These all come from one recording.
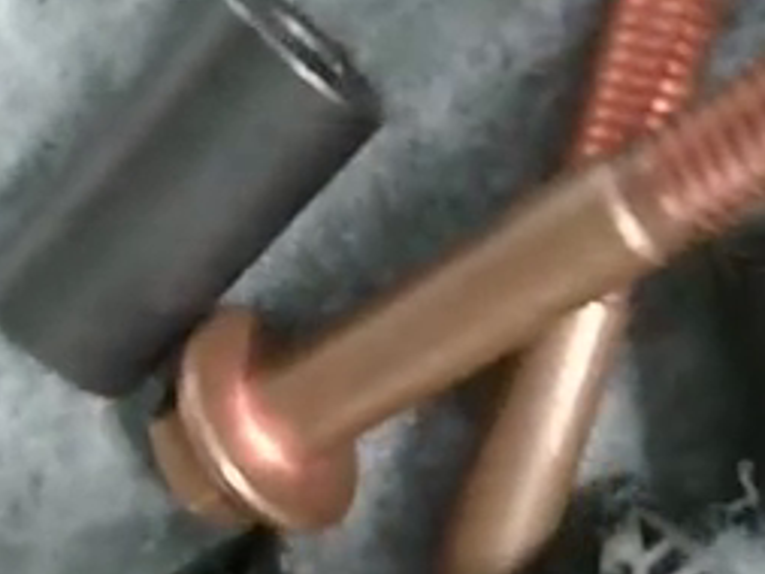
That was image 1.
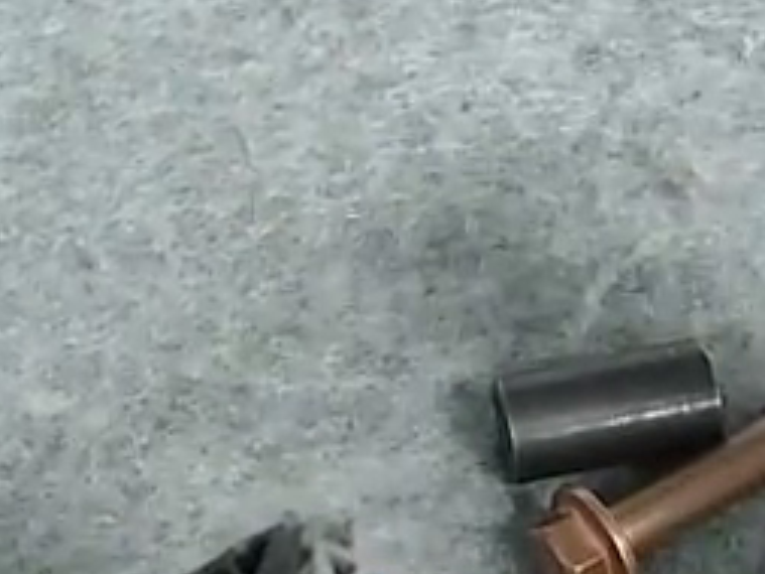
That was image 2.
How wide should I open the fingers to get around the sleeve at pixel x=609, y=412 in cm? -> about 1.7cm
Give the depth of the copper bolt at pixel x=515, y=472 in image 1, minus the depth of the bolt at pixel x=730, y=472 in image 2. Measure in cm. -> -9.3cm
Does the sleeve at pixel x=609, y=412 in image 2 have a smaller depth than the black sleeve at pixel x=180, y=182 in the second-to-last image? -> no
